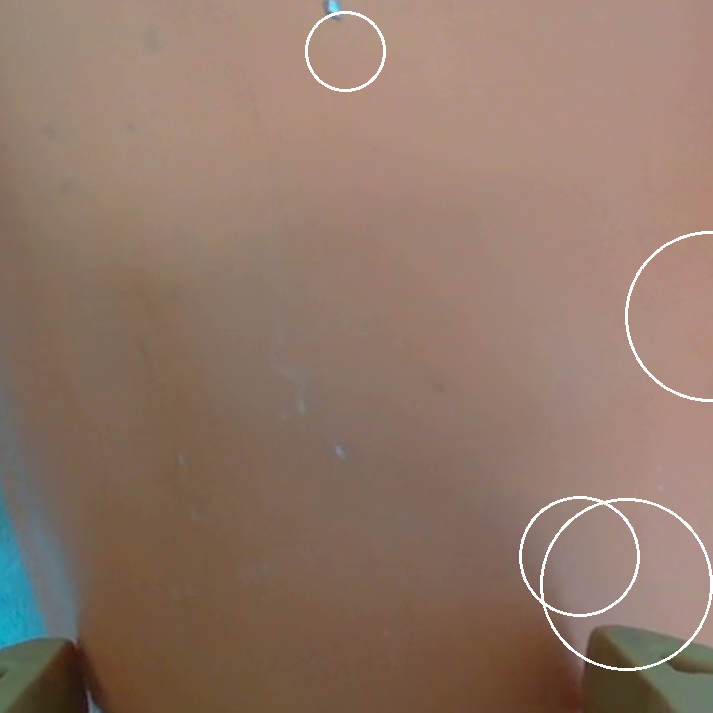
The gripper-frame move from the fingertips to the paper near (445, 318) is 1 cm right, 4 cm up and 2 cm forward.
